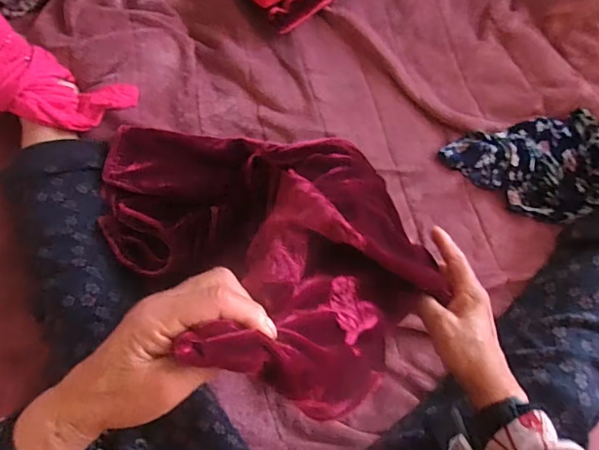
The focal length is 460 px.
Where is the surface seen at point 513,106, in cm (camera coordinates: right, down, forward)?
(36.7, -20.3, 79.6)

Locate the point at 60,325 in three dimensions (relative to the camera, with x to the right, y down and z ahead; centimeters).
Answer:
(-27.0, 11.4, 52.2)

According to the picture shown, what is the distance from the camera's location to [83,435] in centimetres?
28.0

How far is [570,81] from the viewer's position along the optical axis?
0.778 m

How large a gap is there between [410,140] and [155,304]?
572 mm

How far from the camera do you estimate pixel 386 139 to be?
755mm

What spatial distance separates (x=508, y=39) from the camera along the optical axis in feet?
2.679

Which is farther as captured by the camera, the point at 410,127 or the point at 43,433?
the point at 410,127

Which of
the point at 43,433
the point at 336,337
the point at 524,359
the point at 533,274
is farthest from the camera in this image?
the point at 533,274

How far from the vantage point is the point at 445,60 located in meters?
0.812

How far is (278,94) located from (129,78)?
0.795 feet

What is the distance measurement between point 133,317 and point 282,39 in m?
0.653

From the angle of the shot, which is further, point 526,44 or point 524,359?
point 526,44

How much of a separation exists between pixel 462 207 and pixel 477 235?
0.050m

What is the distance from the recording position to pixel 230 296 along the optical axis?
29.0 cm

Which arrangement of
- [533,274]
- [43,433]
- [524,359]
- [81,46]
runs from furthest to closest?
[81,46] → [533,274] → [524,359] → [43,433]

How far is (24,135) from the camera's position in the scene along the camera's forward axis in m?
0.675

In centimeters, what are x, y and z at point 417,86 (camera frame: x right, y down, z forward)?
(20.0, -23.3, 78.8)

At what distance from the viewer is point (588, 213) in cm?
68.6

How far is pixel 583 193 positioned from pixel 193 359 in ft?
2.173

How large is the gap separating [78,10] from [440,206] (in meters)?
0.672

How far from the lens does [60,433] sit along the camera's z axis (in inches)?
10.98

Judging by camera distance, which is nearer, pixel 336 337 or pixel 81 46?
pixel 336 337
